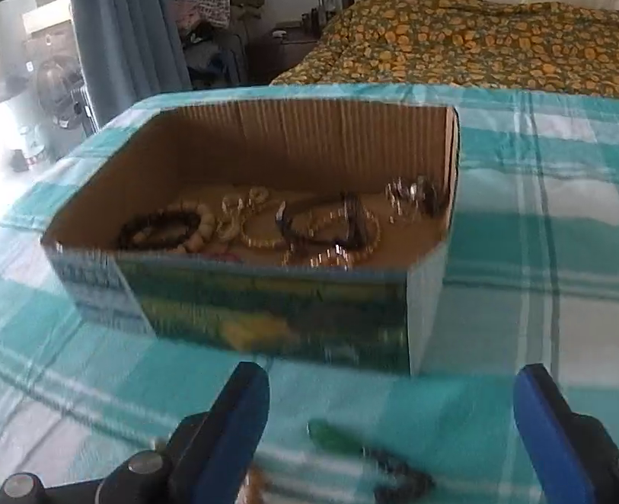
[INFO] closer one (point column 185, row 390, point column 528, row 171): Point column 185, row 390
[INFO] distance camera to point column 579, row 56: 153.2 cm
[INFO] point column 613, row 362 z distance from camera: 24.1 cm
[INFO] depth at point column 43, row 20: 216.3 cm
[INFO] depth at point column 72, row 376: 30.9 cm
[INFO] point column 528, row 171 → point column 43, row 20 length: 279.4 cm
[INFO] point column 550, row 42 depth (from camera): 158.7 cm
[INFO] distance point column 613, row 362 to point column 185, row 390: 27.3 cm
